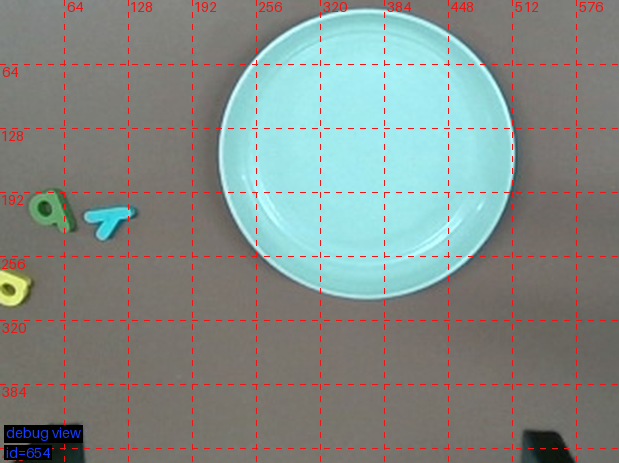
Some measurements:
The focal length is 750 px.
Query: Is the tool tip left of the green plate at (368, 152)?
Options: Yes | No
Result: Yes
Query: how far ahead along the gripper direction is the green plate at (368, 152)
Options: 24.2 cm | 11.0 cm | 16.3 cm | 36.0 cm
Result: 36.0 cm
